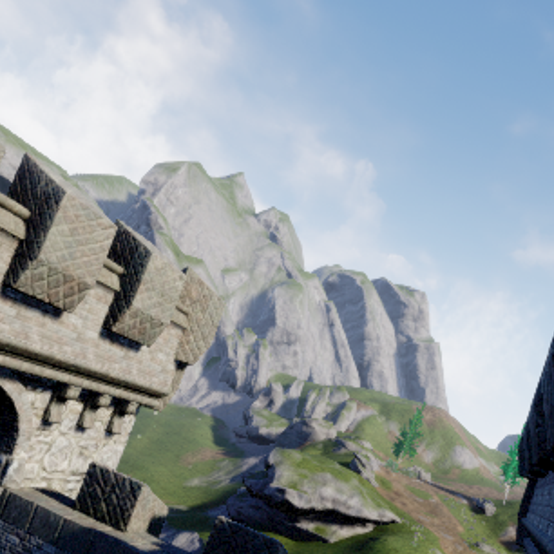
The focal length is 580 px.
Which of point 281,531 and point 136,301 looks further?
point 281,531

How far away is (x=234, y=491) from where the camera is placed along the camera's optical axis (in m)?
67.4

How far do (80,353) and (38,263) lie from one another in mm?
2500

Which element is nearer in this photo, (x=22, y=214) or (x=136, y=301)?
(x=22, y=214)

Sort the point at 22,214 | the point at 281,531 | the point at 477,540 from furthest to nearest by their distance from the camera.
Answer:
the point at 477,540
the point at 281,531
the point at 22,214

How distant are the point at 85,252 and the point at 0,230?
54.1 inches

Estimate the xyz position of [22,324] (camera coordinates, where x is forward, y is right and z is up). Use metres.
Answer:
(10.63, -4.36, -0.94)

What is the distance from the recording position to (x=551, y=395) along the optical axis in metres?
4.52

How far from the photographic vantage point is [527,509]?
10.6 metres

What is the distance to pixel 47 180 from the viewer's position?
34.7 ft

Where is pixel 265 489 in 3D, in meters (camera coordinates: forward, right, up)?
(49.74, -1.00, -19.15)

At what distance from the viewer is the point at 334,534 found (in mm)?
48301

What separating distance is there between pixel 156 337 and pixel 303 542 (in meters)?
41.7

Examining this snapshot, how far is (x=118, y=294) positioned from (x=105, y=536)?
4810mm

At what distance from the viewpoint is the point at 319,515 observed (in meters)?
49.7

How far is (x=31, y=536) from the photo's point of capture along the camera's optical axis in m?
10.7

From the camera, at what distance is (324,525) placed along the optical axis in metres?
49.4

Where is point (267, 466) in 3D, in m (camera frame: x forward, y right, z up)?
(52.38, -0.86, -17.85)

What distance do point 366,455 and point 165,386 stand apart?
194 ft

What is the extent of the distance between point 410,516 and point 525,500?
157 feet

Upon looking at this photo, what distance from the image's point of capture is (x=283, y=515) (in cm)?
5056

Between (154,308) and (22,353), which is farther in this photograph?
(154,308)

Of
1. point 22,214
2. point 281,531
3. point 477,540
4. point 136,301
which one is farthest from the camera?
point 477,540
